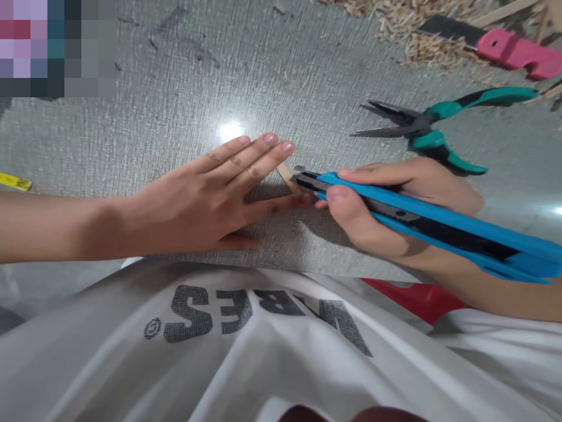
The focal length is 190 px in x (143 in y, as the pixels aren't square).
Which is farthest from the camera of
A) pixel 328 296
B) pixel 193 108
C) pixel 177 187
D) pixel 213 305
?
pixel 328 296

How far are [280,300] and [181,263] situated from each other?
0.405ft

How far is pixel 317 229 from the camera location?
0.767 ft

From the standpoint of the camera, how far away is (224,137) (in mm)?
166

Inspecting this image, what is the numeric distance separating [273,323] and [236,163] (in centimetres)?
18.1

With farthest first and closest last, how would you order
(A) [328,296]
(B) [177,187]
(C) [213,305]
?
1. (A) [328,296]
2. (C) [213,305]
3. (B) [177,187]

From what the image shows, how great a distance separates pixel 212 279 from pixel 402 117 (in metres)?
0.286

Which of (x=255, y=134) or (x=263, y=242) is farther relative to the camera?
(x=263, y=242)

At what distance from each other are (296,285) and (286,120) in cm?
24.1

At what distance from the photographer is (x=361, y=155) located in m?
0.217

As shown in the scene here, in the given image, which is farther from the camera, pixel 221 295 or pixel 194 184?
pixel 221 295

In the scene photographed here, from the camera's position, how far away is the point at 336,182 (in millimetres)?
164

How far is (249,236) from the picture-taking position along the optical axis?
209 millimetres

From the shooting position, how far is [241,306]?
18.8 centimetres

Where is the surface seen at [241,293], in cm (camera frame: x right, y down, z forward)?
(-4.4, 12.3, 20.8)

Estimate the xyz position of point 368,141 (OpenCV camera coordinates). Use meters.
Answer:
(0.081, -0.091, 0.213)

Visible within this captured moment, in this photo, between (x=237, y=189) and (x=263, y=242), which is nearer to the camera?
(x=237, y=189)

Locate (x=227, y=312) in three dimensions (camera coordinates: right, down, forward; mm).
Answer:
(-52, 131, 176)

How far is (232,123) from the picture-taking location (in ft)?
0.539

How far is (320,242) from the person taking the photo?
0.794 ft

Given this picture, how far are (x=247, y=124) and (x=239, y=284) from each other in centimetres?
22.8

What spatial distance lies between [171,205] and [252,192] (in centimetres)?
8.8

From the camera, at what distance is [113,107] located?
0.421 feet
